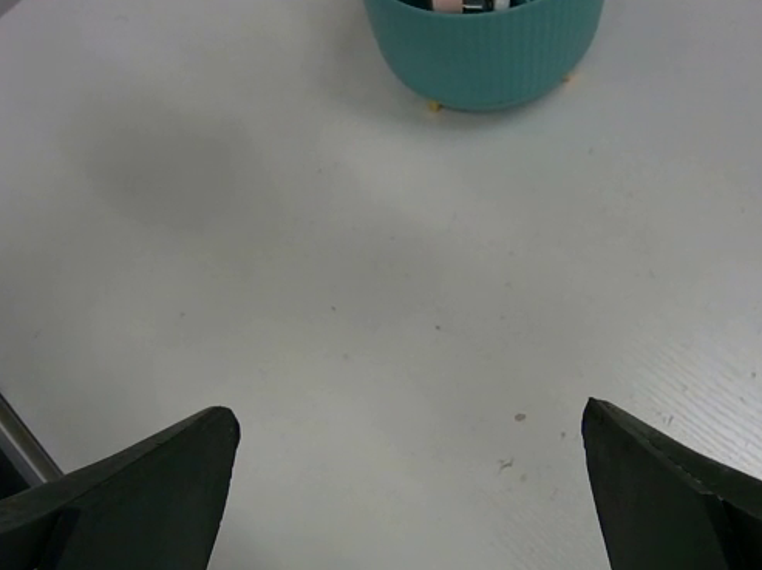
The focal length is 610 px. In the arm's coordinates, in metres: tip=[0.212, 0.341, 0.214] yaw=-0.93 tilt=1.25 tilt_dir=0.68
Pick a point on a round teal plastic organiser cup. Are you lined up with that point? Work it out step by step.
Round teal plastic organiser cup: at (493, 61)
Spot straight below the gripper: (472, 505)
Error right in the picture ≈ 0.027 m
Error up in the picture ≈ 0.232 m
Picture right, in the arm's axes = (cos(yaw), sin(yaw)) = (cos(-0.93), sin(-0.93)) = (0.598, -0.802)
Picture up, in the arm's axes = (-sin(yaw), cos(yaw)) = (0.802, 0.598)
Move = error right × picture right + error up × picture up = 0.027 × (0.598, -0.802) + 0.232 × (0.802, 0.598) = (0.202, 0.117) m
Goal = tip + move = (0.212, 0.341) + (0.202, 0.117) = (0.414, 0.458) m
Distance to move = √(0.202² + 0.117²) = 0.233 m
Lined up (within 0.02 m)? 0.233 ≥ 0.02, so no
